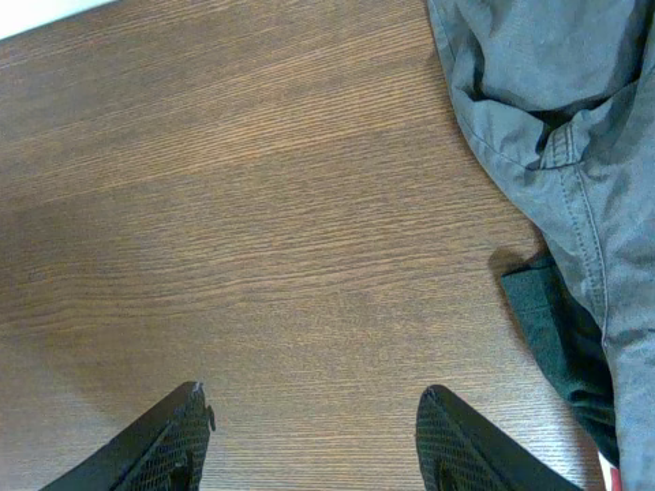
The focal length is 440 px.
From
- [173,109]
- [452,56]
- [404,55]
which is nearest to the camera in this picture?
[452,56]

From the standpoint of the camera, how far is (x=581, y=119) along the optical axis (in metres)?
0.242

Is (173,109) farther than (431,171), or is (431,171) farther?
(173,109)

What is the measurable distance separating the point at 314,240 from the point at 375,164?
68 mm

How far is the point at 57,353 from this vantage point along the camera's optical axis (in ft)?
1.172

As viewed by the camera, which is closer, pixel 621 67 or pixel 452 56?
pixel 621 67

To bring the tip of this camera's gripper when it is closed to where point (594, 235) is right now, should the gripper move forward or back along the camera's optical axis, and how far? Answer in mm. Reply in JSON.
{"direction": "forward", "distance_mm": 144}

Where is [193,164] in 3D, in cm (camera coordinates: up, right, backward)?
(6.2, -10.2, -33.3)

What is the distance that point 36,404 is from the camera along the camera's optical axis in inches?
14.21

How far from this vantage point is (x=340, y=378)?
0.307 metres

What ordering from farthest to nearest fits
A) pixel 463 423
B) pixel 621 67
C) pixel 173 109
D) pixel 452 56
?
pixel 173 109 > pixel 452 56 > pixel 621 67 > pixel 463 423

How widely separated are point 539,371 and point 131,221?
0.310 meters

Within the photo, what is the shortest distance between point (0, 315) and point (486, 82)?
42.1cm

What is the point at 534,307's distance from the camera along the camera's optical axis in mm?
267

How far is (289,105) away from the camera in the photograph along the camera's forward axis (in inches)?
12.49

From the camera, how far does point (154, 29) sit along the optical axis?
34.1 cm

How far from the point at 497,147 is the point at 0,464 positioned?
1.526 feet

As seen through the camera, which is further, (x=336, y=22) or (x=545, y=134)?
(x=336, y=22)

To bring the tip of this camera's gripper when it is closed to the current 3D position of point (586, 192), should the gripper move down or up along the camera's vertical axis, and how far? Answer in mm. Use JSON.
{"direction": "up", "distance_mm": 62}

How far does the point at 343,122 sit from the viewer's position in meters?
0.309

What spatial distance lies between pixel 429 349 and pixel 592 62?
19.1 centimetres

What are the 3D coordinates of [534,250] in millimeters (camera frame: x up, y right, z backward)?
(-3, 129, -281)

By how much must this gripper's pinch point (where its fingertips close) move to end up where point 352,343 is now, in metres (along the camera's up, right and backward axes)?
(-0.032, 0.021, -0.210)

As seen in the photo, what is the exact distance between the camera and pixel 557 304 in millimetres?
264

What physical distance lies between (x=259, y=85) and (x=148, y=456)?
299 mm

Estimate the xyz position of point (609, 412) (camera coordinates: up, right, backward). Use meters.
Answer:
(-0.094, 0.158, -0.252)

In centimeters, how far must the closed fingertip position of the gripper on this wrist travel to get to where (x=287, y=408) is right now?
23.6
